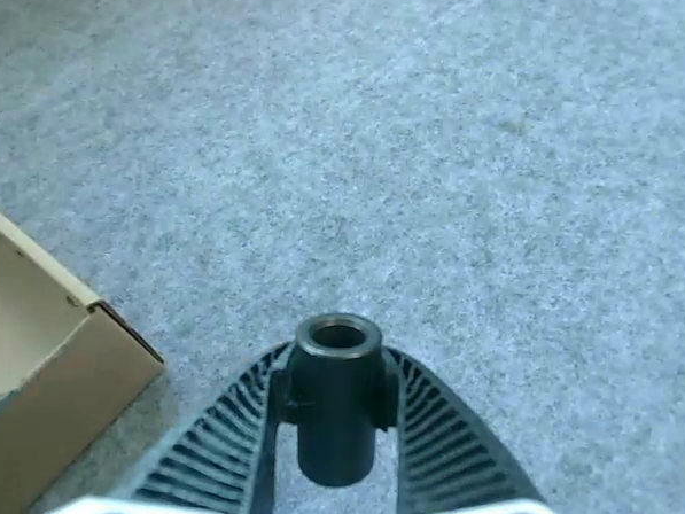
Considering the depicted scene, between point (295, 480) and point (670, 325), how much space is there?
0.146m

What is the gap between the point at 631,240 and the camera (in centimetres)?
20.9

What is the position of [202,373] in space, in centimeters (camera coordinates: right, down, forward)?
(-5.3, 4.4, 20.0)

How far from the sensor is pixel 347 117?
270 millimetres

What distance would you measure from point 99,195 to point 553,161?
0.715ft

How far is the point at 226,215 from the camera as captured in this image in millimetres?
242

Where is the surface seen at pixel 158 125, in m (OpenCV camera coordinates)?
(-0.098, -0.070, 0.282)

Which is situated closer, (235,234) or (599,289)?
(599,289)

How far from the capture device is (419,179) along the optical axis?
0.792 feet

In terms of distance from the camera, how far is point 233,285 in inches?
8.66

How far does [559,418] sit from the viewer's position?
174 millimetres

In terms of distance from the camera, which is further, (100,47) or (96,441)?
(100,47)

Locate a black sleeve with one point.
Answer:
[335,409]

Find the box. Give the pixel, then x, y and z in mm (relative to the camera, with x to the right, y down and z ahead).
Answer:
(55, 373), at (-85, 34, 158)

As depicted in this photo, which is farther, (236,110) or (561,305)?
(236,110)

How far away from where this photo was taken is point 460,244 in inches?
8.60

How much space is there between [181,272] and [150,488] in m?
0.154

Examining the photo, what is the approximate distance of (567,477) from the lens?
6.43 inches

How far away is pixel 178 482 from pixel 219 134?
0.218 m
